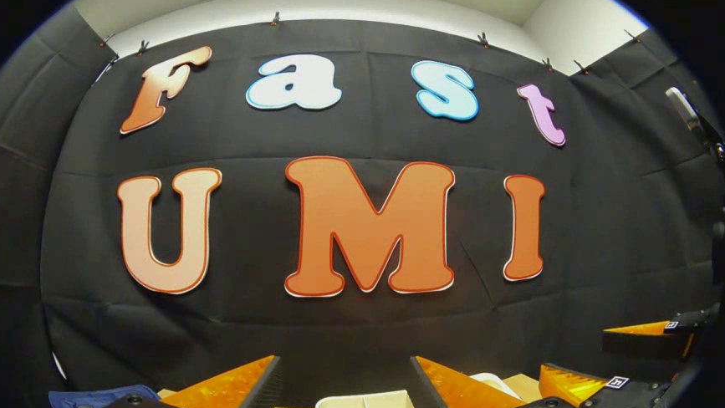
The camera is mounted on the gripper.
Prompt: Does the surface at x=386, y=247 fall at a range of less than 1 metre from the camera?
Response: Yes.

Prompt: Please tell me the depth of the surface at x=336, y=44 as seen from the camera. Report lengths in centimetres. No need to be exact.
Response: Close to 64 centimetres.

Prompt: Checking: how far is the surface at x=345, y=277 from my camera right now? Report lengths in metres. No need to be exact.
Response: 0.53 metres.

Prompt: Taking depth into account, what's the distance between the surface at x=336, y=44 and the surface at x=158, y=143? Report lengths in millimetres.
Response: About 556 millimetres.

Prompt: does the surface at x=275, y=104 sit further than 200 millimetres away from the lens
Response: Yes.

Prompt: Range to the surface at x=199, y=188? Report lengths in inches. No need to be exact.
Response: I'd say 20 inches.

